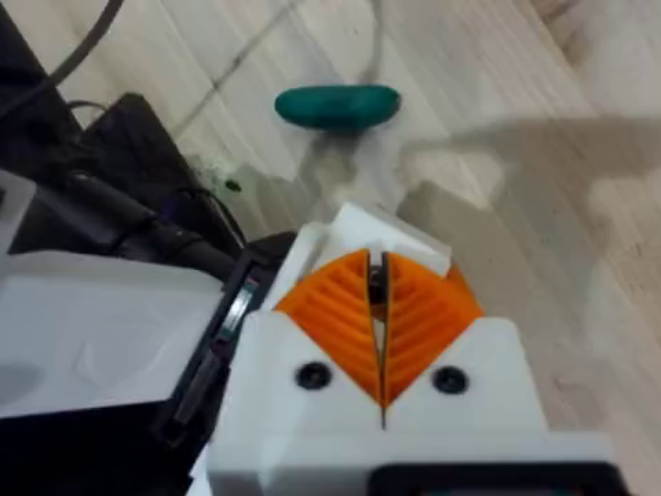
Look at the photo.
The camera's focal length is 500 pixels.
From this vantage point, how far off is the point at (518, 310) in centimeters? Tell me briefly. About 37 cm.
The point at (240, 81) and the white block @ (384, 230): which one is nearer to the camera? Answer in a sentence. The white block @ (384, 230) is in front.
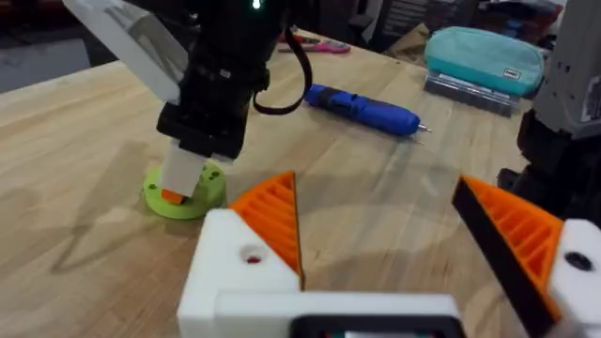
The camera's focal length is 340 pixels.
From this vantage point, how far off is the teal pouch @ (484, 56) in centimeters? Tell me briefly. About 73 cm.
The screwdriver @ (362, 106) and the point at (507, 110): which one is nearer to the camera? Answer in a sentence. The screwdriver @ (362, 106) is in front.
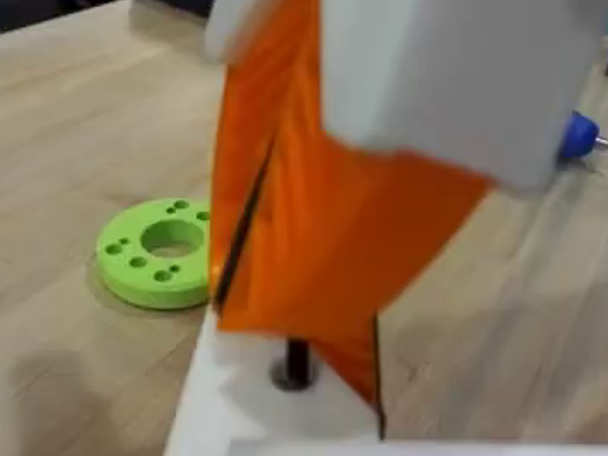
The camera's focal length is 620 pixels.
From this vantage point, how far off is the point at (543, 376) in centimeters? Tell me briefly. About 36 cm.
The holder @ (282, 422) and the point at (443, 431): which one is nearer to the camera? Answer in a sentence. The holder @ (282, 422) is in front.
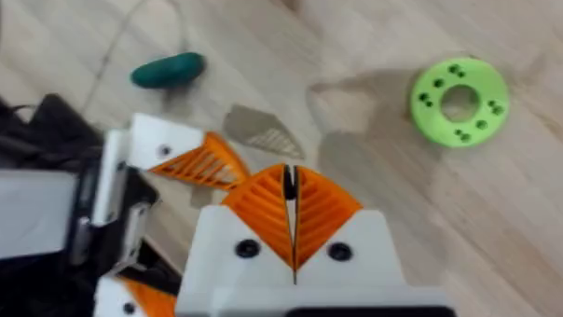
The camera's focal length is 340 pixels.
From this vantage point, how far off is the dark green vegetable @ (167, 70) in centimeters? Tell me briefly. About 38 cm.
The point at (469, 107) and the point at (8, 204): which one is nearer to the camera? Answer in a sentence. The point at (8, 204) is in front.
